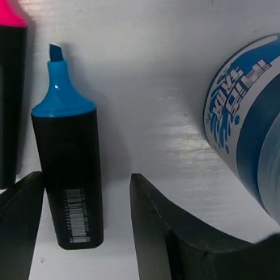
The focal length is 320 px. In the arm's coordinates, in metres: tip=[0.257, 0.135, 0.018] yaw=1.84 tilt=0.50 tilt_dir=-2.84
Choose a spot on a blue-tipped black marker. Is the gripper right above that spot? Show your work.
Blue-tipped black marker: at (69, 167)
Spot straight below the gripper: (85, 180)
Error right in the image ≈ -0.006 m
Error up in the image ≈ 0.011 m
Image right, in the arm's axes = (cos(yaw), sin(yaw)) = (cos(1.84), sin(1.84)) = (-0.266, 0.964)
Image up, in the arm's axes = (-sin(yaw), cos(yaw)) = (-0.964, -0.266)
Move = error right * image right + error up * image up = -0.006 * (-0.266, 0.964) + 0.011 * (-0.964, -0.266) = (-0.009, -0.009) m
New position = tip + move = (0.257, 0.135) + (-0.009, -0.009) = (0.248, 0.126) m
Distance to move = sqrt((-0.009)^2 + (-0.009)^2) = 0.013 m
Lined up (within 0.02 m)? 0.013 < 0.02, so yes
